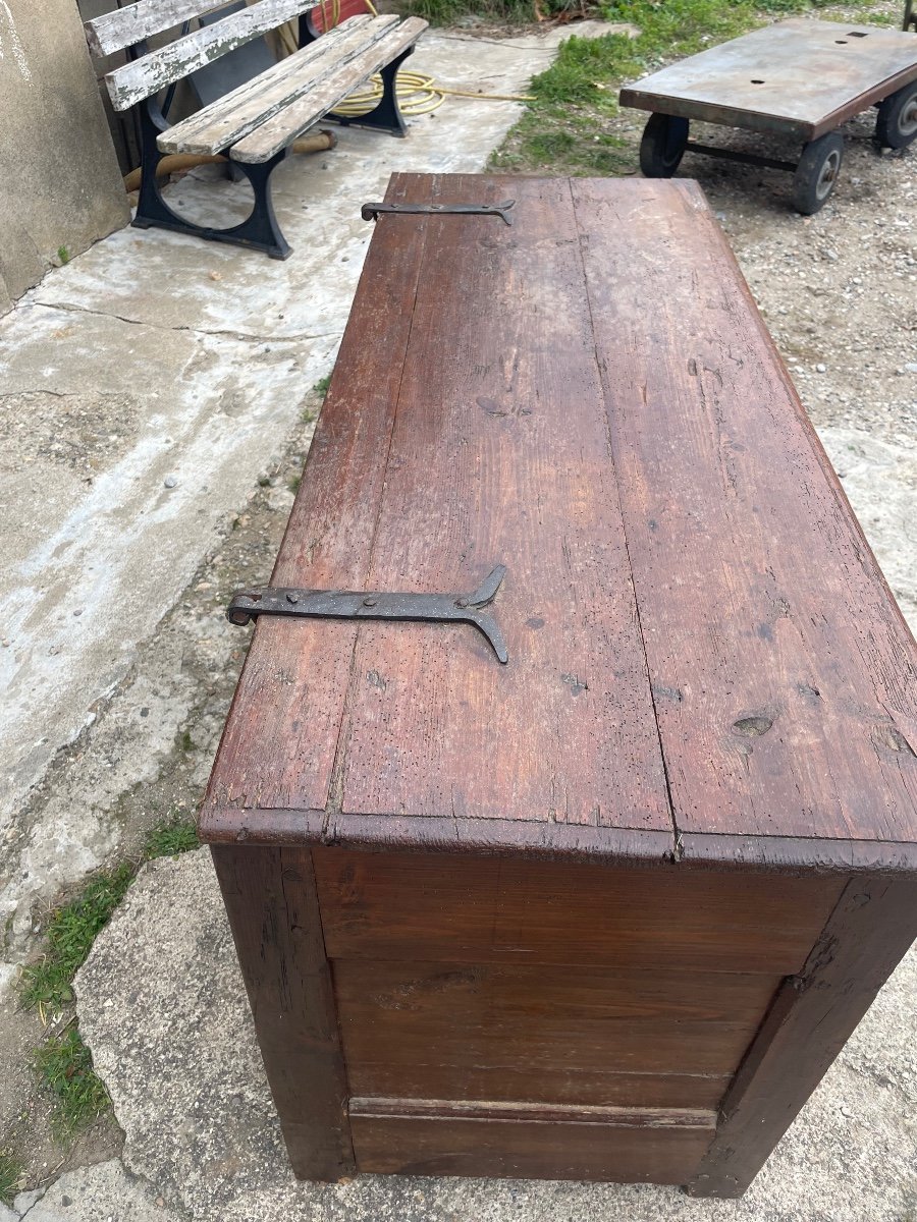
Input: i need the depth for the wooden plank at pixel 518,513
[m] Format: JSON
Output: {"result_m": 1.51}
